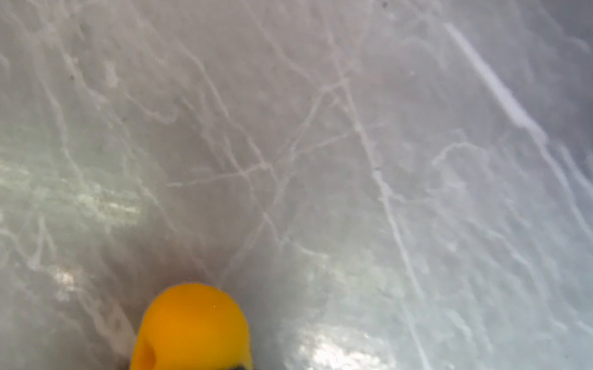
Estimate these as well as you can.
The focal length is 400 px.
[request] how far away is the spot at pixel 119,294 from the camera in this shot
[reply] Around 3.4 in.
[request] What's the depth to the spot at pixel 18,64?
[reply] Around 2.8 in.
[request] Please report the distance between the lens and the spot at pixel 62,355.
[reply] Around 3.4 in.
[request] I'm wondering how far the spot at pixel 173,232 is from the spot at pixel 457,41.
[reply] Around 2.8 in.
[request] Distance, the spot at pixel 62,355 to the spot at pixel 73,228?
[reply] Around 1.2 in.
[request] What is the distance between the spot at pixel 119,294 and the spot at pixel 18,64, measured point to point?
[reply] Around 2.1 in.
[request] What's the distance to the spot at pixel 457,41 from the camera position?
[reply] Around 3.7 in.
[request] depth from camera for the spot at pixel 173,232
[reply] Around 3.4 in.
